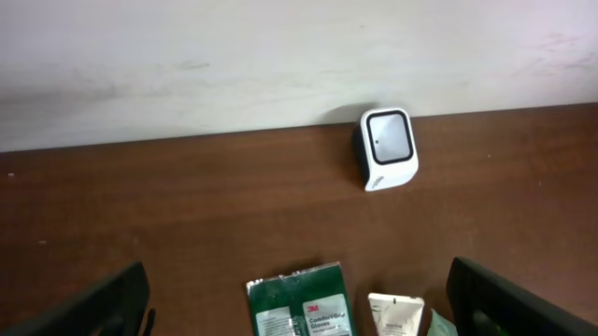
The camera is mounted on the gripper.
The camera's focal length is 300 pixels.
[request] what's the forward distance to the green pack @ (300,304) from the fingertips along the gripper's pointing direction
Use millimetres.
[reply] 234
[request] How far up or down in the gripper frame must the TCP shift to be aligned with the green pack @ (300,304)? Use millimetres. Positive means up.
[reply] -293
